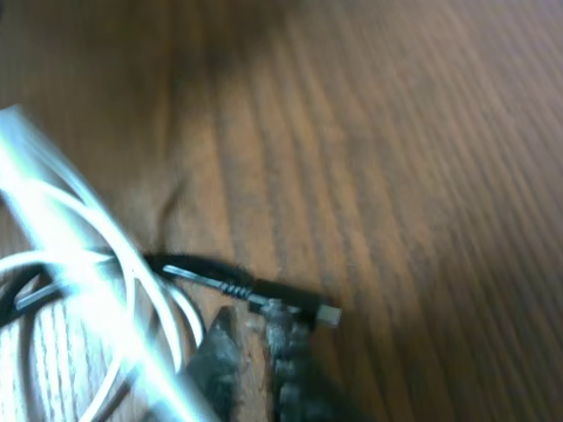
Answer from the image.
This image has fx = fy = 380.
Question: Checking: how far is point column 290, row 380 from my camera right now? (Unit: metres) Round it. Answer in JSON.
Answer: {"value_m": 0.06}

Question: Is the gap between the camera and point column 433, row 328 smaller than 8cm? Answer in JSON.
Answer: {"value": false}

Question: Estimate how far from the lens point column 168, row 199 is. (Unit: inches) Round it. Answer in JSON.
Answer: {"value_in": 5}

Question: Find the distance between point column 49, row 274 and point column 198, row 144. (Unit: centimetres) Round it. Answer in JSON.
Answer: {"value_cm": 7}

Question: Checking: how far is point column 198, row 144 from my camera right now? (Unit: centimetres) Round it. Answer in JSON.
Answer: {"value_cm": 15}

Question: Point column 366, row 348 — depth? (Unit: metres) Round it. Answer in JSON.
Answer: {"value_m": 0.13}

